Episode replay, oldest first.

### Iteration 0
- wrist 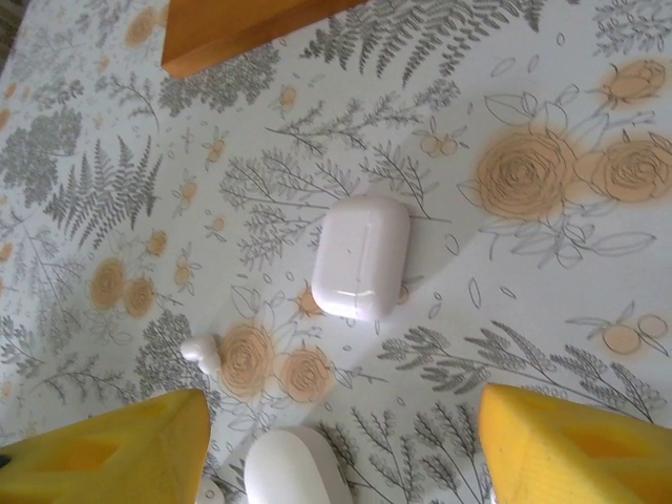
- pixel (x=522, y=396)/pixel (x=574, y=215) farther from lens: pixel (x=574, y=215)
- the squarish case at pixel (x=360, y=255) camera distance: 188 mm
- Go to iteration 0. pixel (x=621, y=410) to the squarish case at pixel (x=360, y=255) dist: 115 mm

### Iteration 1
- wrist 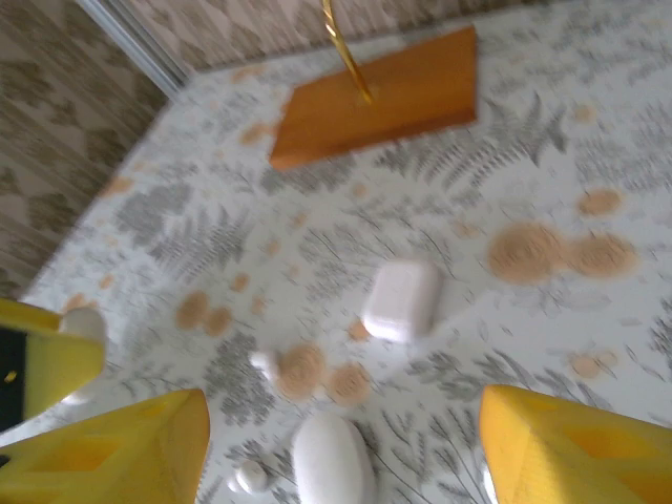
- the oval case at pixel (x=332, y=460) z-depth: 223 mm
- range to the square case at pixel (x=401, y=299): 263 mm
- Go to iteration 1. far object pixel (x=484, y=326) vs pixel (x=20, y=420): pixel (x=484, y=326)
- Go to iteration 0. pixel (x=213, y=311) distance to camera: 251 mm
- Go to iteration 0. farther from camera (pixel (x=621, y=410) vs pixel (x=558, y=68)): pixel (x=558, y=68)
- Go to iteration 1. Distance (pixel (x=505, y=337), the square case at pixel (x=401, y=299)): 65 mm
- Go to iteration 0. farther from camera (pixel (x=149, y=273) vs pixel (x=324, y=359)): pixel (x=149, y=273)
